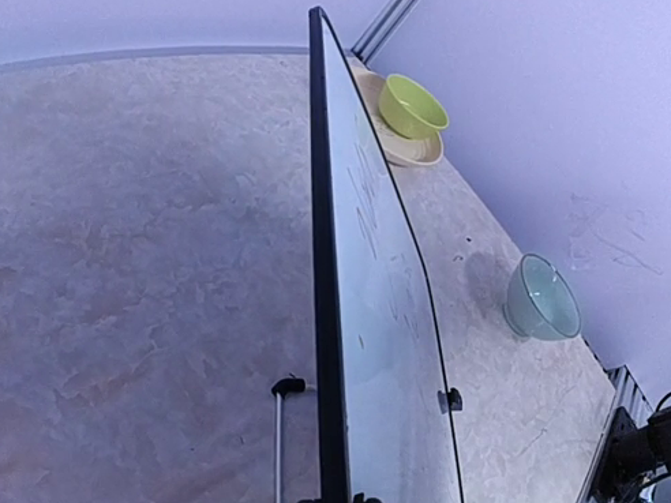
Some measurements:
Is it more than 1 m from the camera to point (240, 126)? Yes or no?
No.
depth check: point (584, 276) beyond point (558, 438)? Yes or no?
Yes.
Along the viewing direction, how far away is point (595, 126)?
0.65 m.
